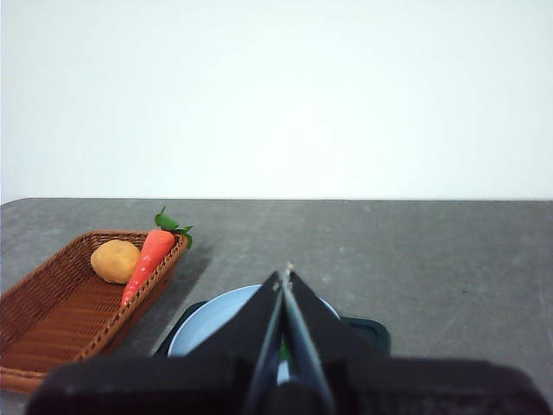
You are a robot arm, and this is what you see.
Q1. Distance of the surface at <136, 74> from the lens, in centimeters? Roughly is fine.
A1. 78 centimeters

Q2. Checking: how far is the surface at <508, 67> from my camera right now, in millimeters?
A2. 647 millimeters

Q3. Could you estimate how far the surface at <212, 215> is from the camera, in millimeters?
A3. 796 millimeters

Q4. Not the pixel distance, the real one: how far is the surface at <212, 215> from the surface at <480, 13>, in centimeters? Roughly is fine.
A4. 59 centimeters

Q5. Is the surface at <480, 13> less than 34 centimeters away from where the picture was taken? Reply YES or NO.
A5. NO

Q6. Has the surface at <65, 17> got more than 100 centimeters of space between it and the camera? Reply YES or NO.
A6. NO

